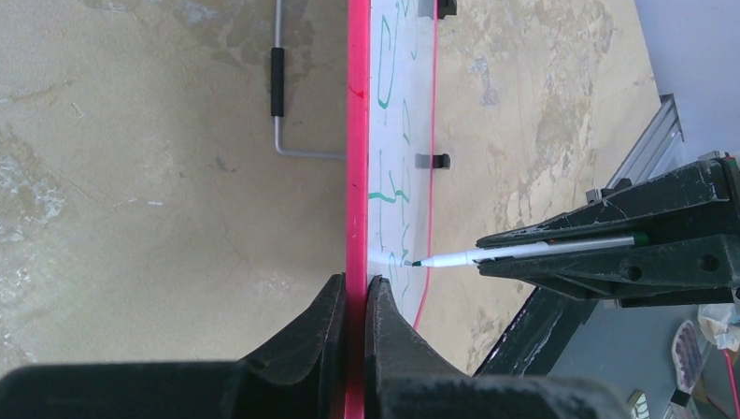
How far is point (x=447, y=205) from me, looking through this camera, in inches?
17.0 inches
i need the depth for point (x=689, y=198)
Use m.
0.185 metres
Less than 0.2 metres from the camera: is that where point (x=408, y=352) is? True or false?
true
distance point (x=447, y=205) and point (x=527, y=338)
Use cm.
23.2 centimetres
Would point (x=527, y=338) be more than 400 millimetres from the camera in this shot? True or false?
true
